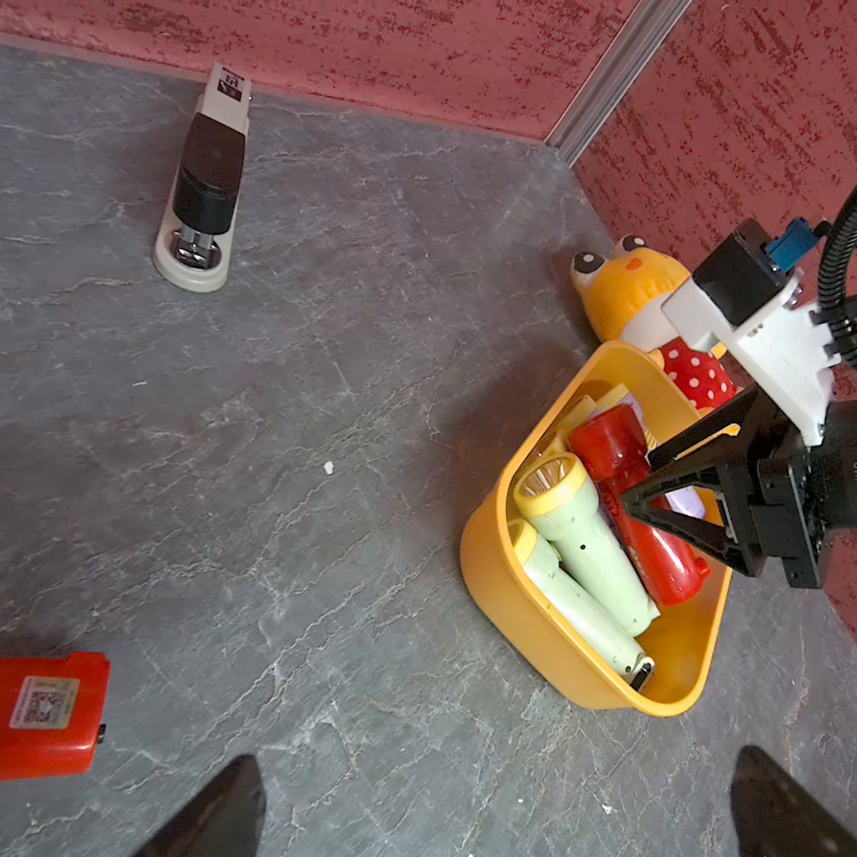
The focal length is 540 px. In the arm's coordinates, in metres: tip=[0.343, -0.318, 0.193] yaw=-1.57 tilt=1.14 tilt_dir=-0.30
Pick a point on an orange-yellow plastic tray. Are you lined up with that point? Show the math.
Orange-yellow plastic tray: at (675, 641)
Spot straight below the gripper: (260, 819)
Offset right in the image ≈ 0.222 m
Offset up in the image ≈ 0.094 m
Image right, in the arm's axes = (cos(yaw), sin(yaw)) = (cos(-1.57), sin(-1.57)) = (0.001, -1.000)
Image up, in the arm's axes = (-sin(yaw), cos(yaw)) = (1.000, 0.001)
Move = offset right * image right + offset up * image up = 0.222 * (0.001, -1.000) + 0.094 * (1.000, 0.001) = (0.094, -0.222) m
Goal = tip + move = (0.343, -0.318) + (0.094, -0.222) = (0.437, -0.540) m
Distance to move = sqrt(0.094^2 + (-0.222)^2) = 0.241 m
Lined up (within 0.02 m)? 0.241 >= 0.02, so no
